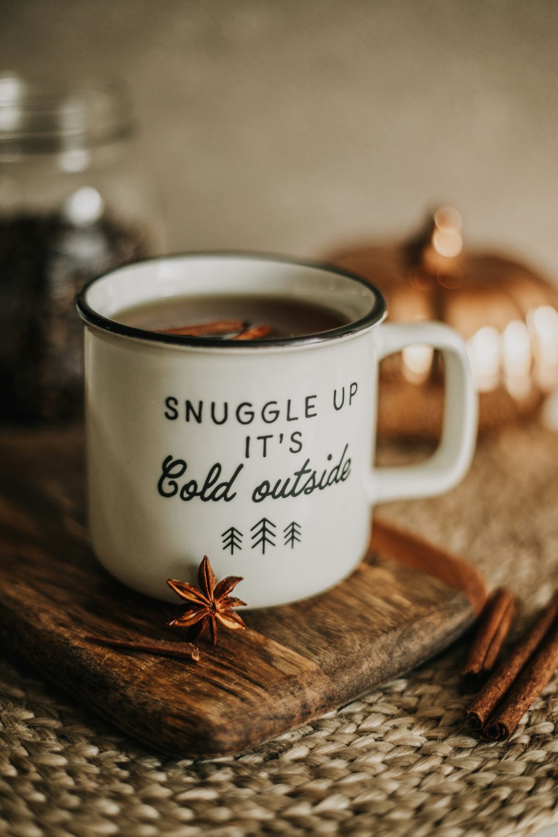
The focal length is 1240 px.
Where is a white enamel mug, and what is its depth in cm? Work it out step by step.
Location: (250, 431)
Edge pixels: (90, 441), (474, 414)
Size in pixels = sqrt((474 - 90)^2 + (441 - 414)^2) = 385 px
Real size ≈ 10.9 cm
Distance from the camera = focal length * real size / size in pixels = 1240 * 10.9 / 385 = 35.1 cm
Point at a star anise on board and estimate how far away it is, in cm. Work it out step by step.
Location: (207, 602)
Edge pixels: (207, 556), (213, 644)
Size in pixels = sqrt((213 - 207)^2 + (644 - 556)^2) = 88 px
Real size ≈ 2.5 cm
Distance from the camera = focal length * real size / size in pixels = 1240 * 2.5 / 88 = 35.2 cm
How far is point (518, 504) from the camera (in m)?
0.462
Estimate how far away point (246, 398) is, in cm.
33.6
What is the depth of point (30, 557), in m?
0.391
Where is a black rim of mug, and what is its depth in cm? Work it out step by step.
Location: (221, 343)
Edge pixels: (75, 306), (384, 303)
Size in pixels = sqrt((384 - 75)^2 + (306 - 303)^2) = 309 px
Real size ≈ 8.5 cm
Distance from the camera = focal length * real size / size in pixels = 1240 * 8.5 / 309 = 34.1 cm
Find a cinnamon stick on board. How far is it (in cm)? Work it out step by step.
Location: (150, 646)
Edge pixels: (83, 638), (199, 653)
Size in pixels = sqrt((199 - 83)^2 + (653 - 638)^2) = 117 px
Real size ≈ 3.2 cm
Distance from the camera = focal length * real size / size in pixels = 1240 * 3.2 / 117 = 33.9 cm
